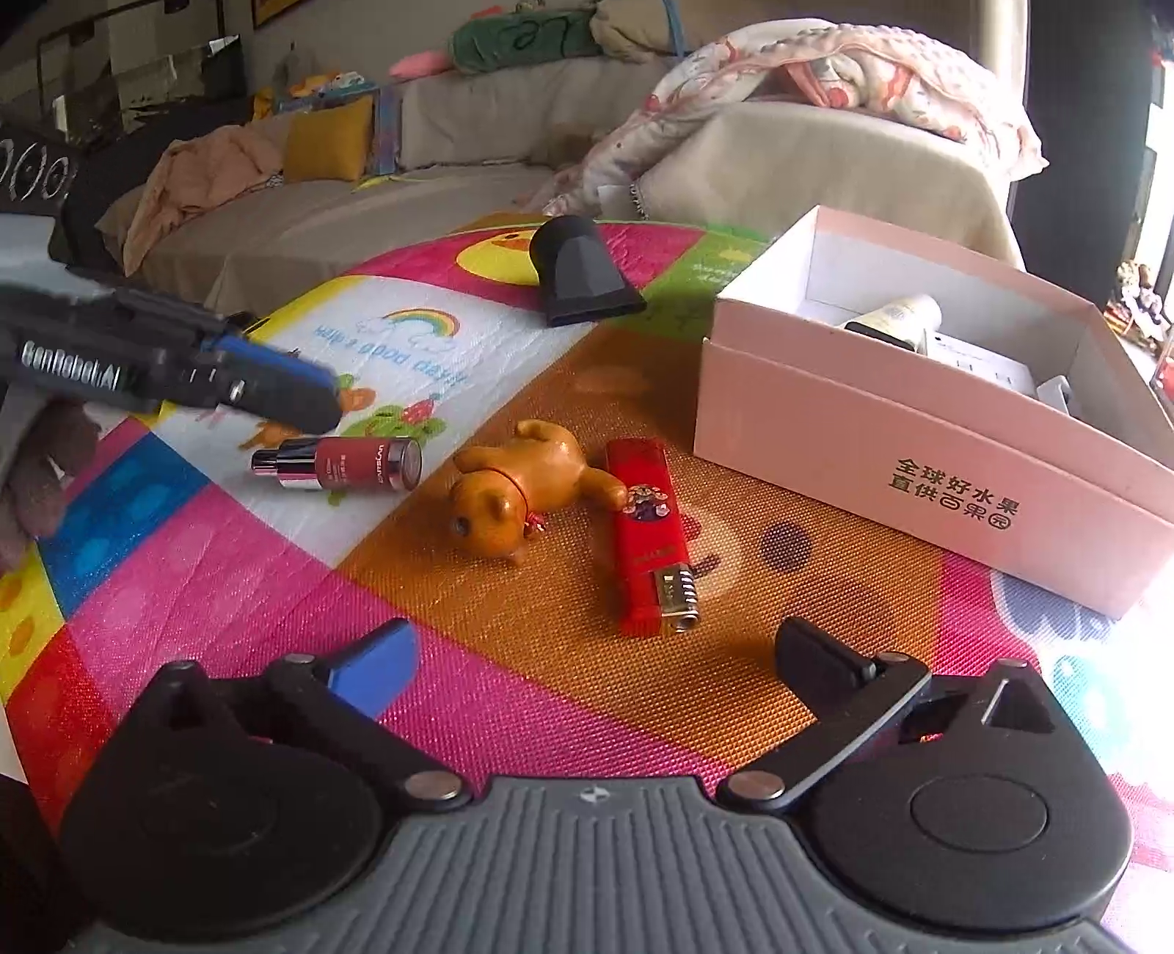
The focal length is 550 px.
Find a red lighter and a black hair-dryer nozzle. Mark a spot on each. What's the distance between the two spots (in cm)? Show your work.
Red lighter: pixel (652, 543), depth ~ 16.4 cm
Black hair-dryer nozzle: pixel (577, 271), depth ~ 29.5 cm
Gap across the image ~ 14.4 cm
Depth gap = 29.5 - 16.4 = 13.1 cm
Distance = sqrt(gap across the image**2 + depth gap**2) = sqrt(14.4**2 + 13.1**2) = 19.5 cm
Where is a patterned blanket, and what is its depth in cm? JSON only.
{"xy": [829, 66], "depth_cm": 33.4}
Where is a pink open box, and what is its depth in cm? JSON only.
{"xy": [932, 456], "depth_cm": 15.2}
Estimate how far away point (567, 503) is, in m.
0.180
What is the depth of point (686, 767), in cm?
12.3
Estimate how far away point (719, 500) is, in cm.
19.3
